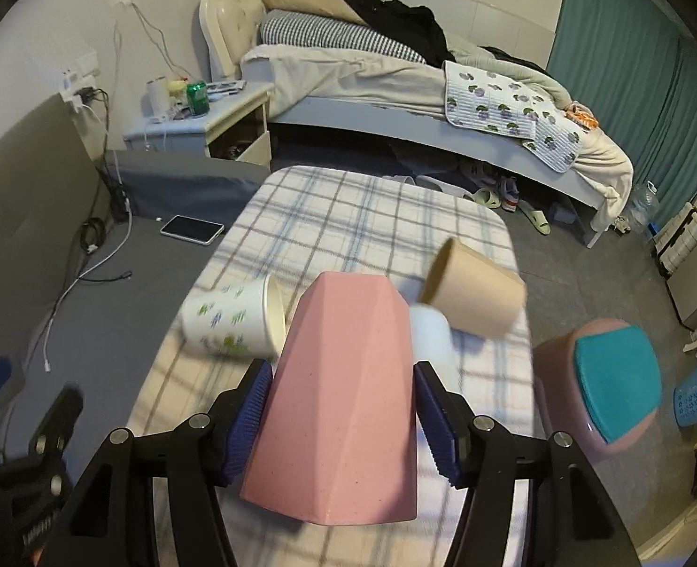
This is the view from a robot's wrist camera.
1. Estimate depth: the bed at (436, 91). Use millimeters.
937 mm
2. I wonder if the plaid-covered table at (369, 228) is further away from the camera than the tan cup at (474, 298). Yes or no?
yes
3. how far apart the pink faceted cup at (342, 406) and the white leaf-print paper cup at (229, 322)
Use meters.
0.158 m
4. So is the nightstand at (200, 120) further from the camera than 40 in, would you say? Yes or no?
no
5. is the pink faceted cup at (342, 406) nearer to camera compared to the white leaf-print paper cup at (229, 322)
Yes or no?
yes
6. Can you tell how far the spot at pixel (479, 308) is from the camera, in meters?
0.240 m
